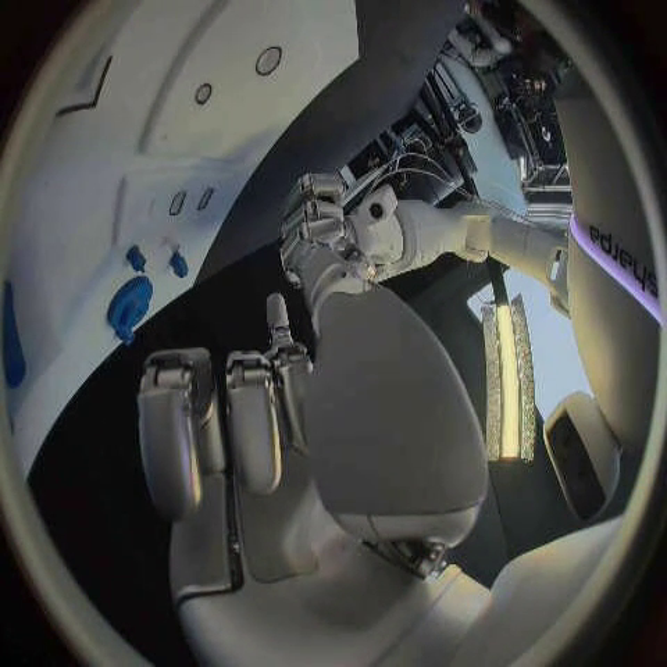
1. what is the distance from camera to pixel 207,210 minus the distance to pixel 246,139
A: 0.04 metres
B: 0.08 metres
A
2. i need the depth for pixel 238,142
A: 0.08 metres
B: 0.21 metres
C: 0.13 metres
C
3. farther from camera: pixel 163,298 or pixel 168,266?
A: pixel 168,266
B: pixel 163,298
B
4. What's the spatial distance between pixel 207,210 and pixel 238,142?
A: 0.08 metres
B: 0.15 metres
A
5. Judge whether pixel 209,182 lies more than 0.3 metres away from the camera.
A: Yes
B: No
B
6. Depth estimate for pixel 221,188, please.
A: 0.43 metres
B: 0.69 metres
C: 0.16 metres
D: 0.26 metres
C
